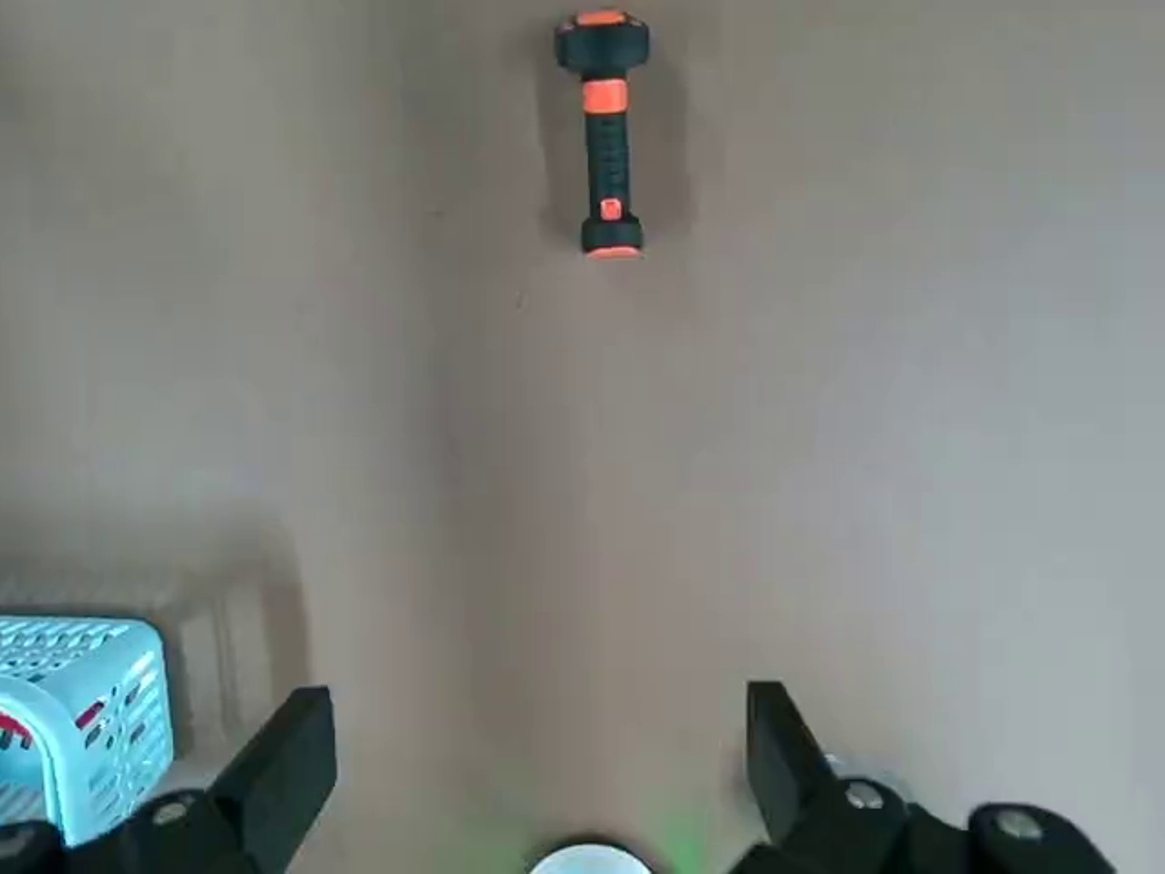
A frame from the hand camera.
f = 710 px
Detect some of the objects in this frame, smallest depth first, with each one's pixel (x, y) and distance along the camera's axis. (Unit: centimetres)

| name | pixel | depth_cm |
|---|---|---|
| black and orange flashlight | [601, 46] | 48.8 |
| light blue plastic basket | [86, 731] | 57.3 |

